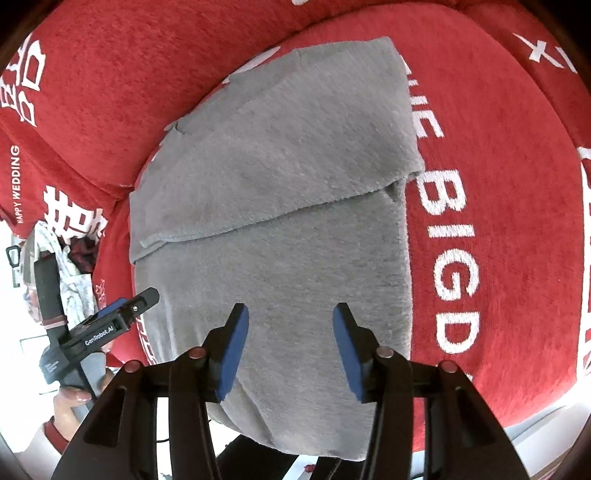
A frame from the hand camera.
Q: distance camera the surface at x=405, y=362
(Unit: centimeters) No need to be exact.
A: 7
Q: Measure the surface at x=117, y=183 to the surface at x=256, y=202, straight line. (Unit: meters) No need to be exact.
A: 0.46
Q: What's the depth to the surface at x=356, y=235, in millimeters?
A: 144
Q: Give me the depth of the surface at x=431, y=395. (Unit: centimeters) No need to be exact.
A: 6
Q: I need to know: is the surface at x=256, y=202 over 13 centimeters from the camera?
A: yes
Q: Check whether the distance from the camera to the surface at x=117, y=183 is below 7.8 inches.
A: no
